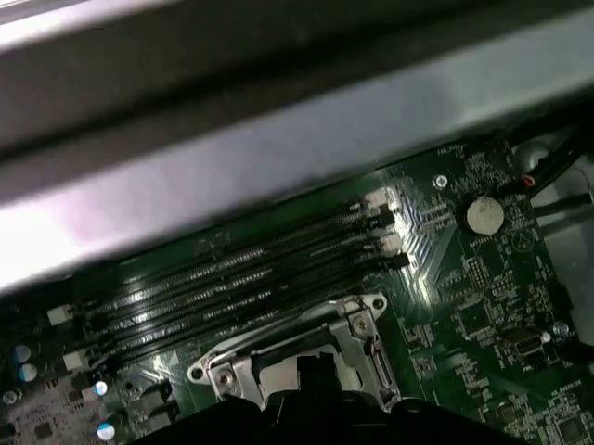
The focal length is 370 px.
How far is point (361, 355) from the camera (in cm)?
17.6
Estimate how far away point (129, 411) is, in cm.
17.3
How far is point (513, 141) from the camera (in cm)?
20.8
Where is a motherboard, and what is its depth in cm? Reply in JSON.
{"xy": [102, 345], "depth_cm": 16.6}
